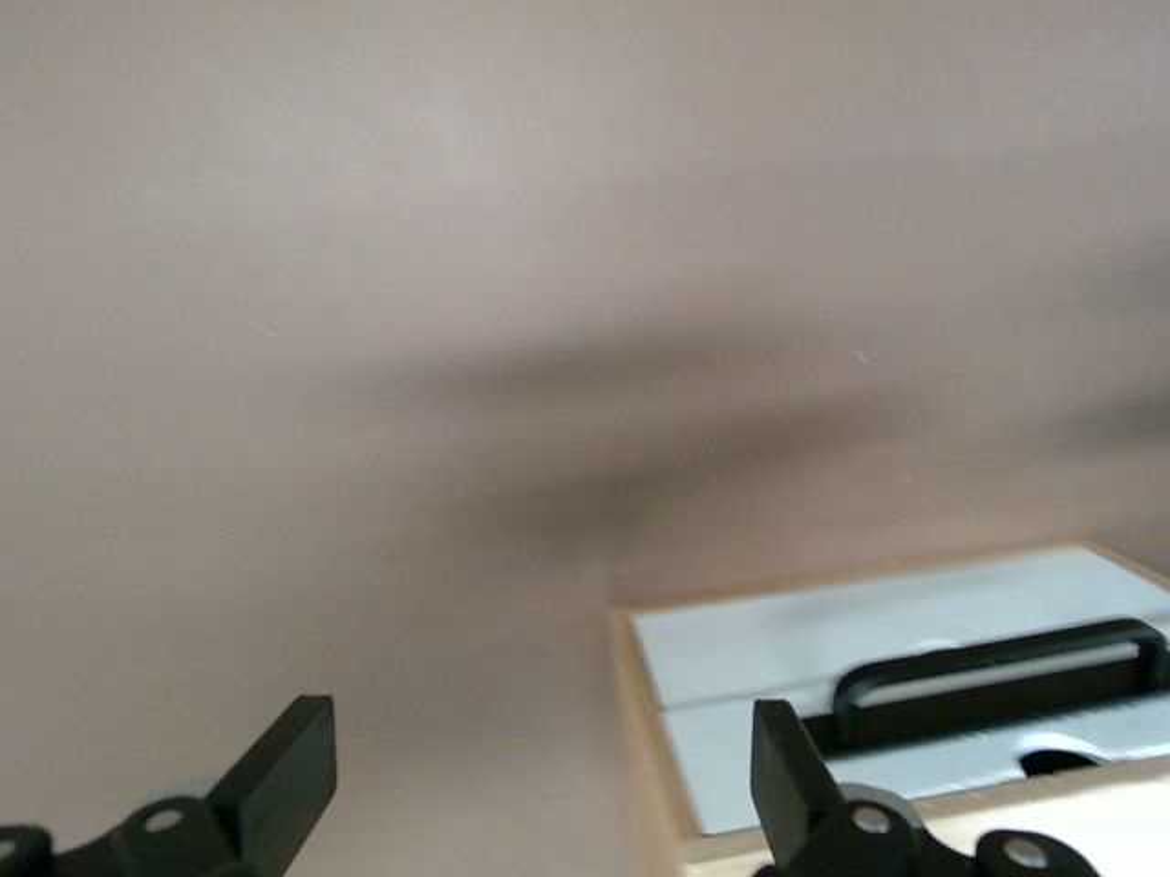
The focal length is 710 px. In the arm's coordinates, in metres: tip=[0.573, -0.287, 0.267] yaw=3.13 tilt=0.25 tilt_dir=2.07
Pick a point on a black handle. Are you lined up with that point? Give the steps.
Black handle: at (1119, 631)
Spot straight below the gripper: (515, 414)
Error right in the picture: about 0.293 m
Error up in the picture: about -0.091 m
Picture right, in the arm's axes = (cos(yaw), sin(yaw)) = (cos(3.13), sin(3.13)) = (-1.000, 0.012)
Picture up, in the arm's axes = (-sin(yaw), cos(yaw)) = (-0.012, -1.000)
Move = error right * picture right + error up * picture up = 0.293 * (-1.000, 0.012) + (-0.091) * (-0.012, -1.000) = (-0.292, 0.095) m
Target = tip + move = (0.573, -0.287) + (-0.292, 0.095) = (0.281, -0.192) m
Length of the move = sqrt((-0.292)^2 + 0.095^2) = 0.307 m
Lined up (within 0.02 m)? 0.307 >= 0.02, so no
